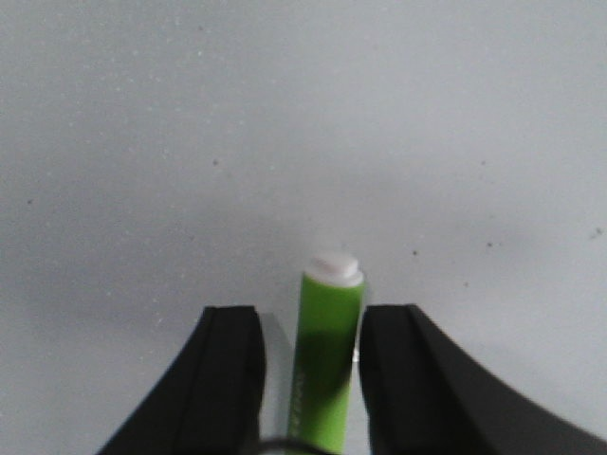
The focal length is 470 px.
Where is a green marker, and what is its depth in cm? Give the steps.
Position in the image: (334, 280)
Edges: (296, 347), (352, 354)
Span in pixels = √((352 - 296)² + (354 - 347)²) = 56 px
Actual span ≈ 1.4 cm
Depth = focal length · actual span / span in pixels = 470 · 1.4 / 56 = 11.8 cm
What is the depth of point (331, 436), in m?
0.122
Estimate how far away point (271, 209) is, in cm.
12.4
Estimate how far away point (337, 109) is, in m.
0.120
